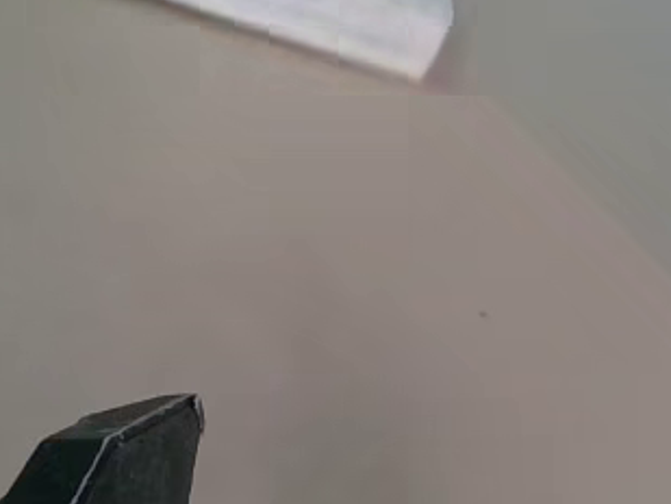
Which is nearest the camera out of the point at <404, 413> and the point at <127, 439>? Of the point at <404, 413> and the point at <127, 439>, the lower depth value goes to the point at <127, 439>.
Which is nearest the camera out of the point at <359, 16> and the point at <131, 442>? Of the point at <359, 16> and the point at <131, 442>, the lower depth value goes to the point at <131, 442>.
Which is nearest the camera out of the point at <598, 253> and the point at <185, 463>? Of the point at <598, 253> and the point at <185, 463>, the lower depth value goes to the point at <185, 463>.
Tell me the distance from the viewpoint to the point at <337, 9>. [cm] The z-distance from the camera to the point at <337, 9> is 33.8 cm.
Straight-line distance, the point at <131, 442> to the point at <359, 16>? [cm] Measured in 3D, the distance from the point at <131, 442> to the point at <359, 16> is 28.4 cm.
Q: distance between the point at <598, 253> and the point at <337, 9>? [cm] The actual distance between the point at <598, 253> and the point at <337, 9> is close to 14.3 cm.
